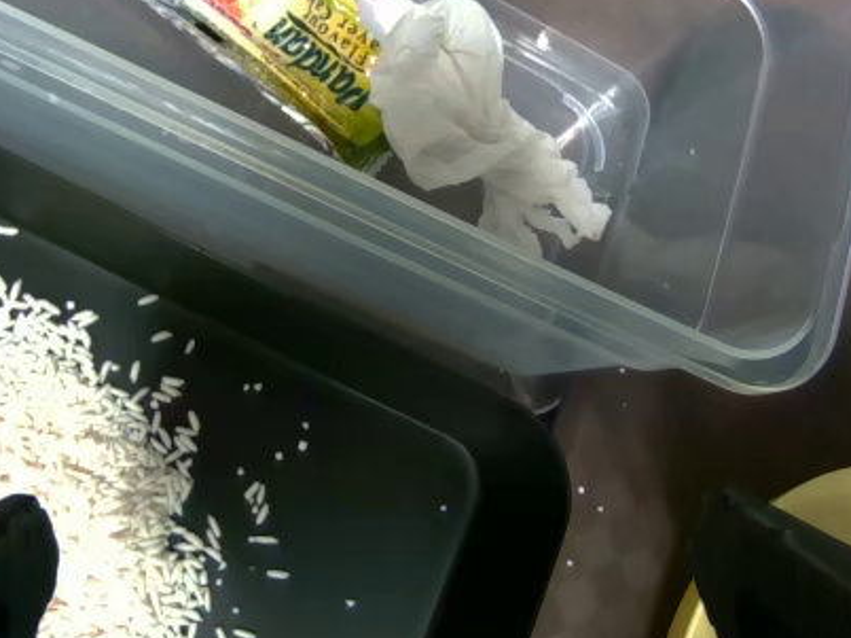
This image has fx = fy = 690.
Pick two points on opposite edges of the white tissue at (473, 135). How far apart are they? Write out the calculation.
True span ≈ 8.6 cm
Edges: (400, 18), (539, 241)
Apparent span = √((539 - 400)² + (241 - 18)²) = 263 px
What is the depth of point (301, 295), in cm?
19.5
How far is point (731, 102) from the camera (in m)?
0.204
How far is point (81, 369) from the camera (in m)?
0.200
